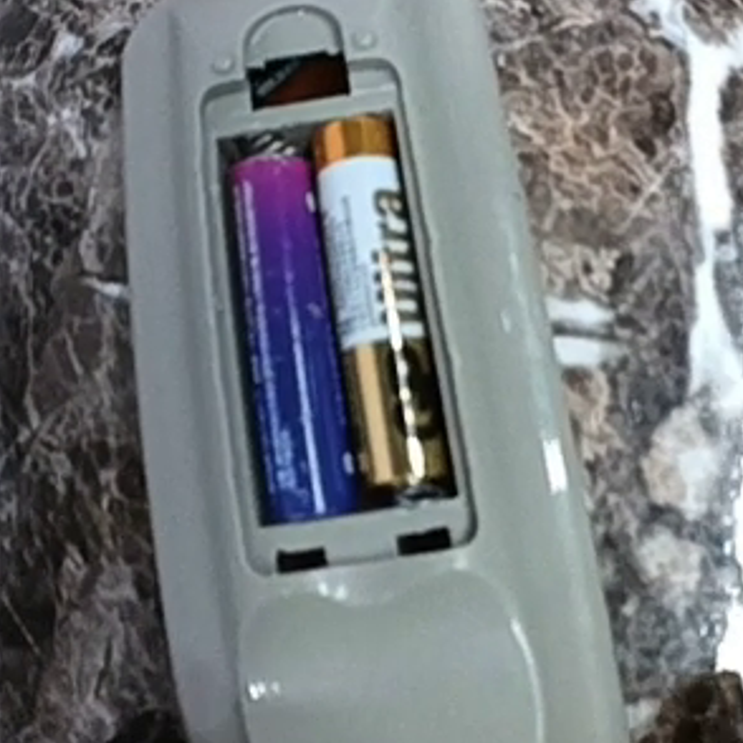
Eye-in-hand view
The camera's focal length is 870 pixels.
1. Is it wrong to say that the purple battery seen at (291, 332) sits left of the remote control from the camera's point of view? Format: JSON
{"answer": "no"}
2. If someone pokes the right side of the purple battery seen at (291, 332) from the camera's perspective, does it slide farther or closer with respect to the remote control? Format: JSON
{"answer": "farther"}
